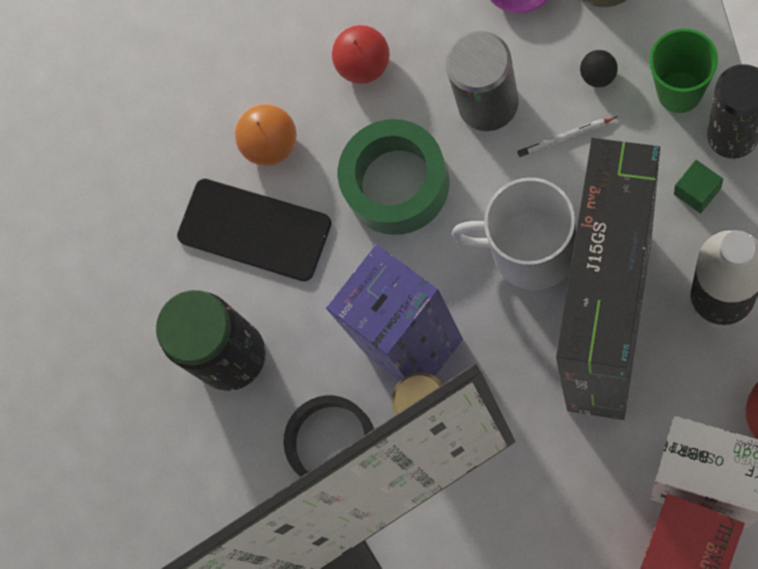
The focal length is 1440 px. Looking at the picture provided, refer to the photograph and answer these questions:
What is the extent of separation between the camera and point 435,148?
1495 mm

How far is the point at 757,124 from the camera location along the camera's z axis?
55.27 inches

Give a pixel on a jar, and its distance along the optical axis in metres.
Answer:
(210, 339), 1.376 metres

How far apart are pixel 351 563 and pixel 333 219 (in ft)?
1.198

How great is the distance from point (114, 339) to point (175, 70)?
312mm

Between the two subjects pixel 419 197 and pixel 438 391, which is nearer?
pixel 438 391

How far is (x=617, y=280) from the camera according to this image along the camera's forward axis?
1187mm

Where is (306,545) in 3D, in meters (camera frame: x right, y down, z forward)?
(-0.059, 0.213, 1.175)

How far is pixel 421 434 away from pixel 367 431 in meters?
0.418

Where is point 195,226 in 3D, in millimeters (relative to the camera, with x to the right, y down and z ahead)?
(-199, -63, 1560)

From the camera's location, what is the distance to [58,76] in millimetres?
1639

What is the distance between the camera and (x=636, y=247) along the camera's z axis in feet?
3.908

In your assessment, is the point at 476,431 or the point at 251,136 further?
the point at 251,136

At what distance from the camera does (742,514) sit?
4.243 feet

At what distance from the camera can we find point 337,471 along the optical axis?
3.262 feet

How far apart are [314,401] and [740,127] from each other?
505 millimetres

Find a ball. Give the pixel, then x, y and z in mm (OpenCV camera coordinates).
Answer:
(599, 68), at (230, -225, 1498)

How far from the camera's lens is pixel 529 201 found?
58.12 inches

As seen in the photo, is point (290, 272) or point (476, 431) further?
point (290, 272)
